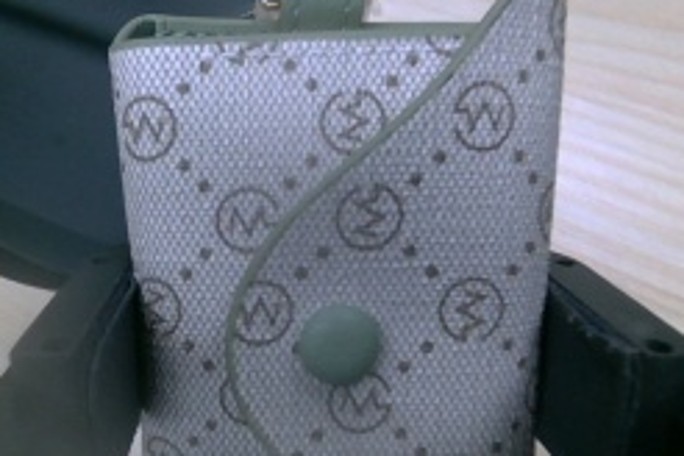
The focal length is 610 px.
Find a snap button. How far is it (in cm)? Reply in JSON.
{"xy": [340, 340], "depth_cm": 7.7}
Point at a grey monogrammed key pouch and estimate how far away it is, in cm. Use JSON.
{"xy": [340, 148], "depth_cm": 7.3}
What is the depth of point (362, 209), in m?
0.074
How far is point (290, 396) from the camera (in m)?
0.079
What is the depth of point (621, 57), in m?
0.197
